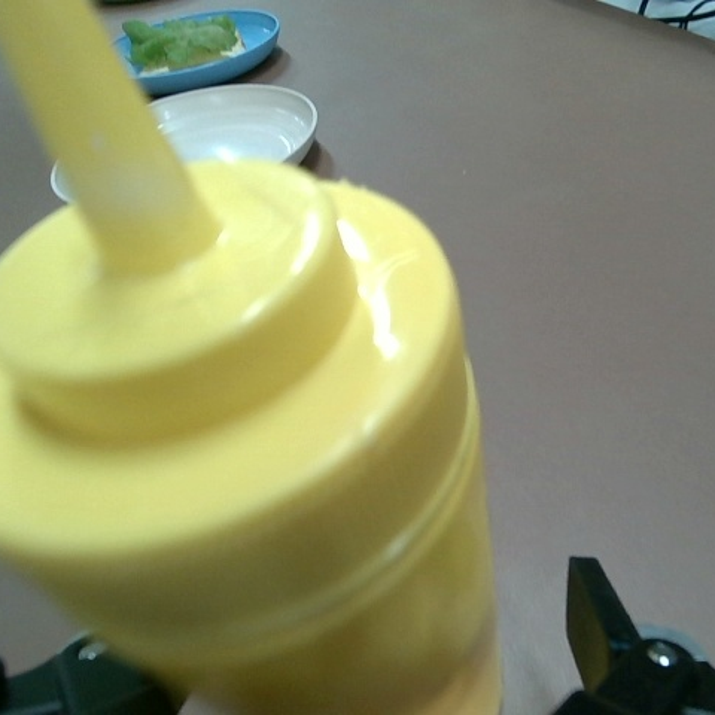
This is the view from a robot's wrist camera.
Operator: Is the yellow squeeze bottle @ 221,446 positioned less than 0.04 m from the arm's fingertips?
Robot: No.
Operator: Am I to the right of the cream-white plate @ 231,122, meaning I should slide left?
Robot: Yes.
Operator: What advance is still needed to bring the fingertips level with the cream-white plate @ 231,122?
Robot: 354 mm.
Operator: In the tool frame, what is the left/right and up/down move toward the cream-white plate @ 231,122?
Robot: Left by 165 mm and up by 223 mm.
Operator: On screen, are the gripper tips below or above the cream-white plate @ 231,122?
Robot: Below.
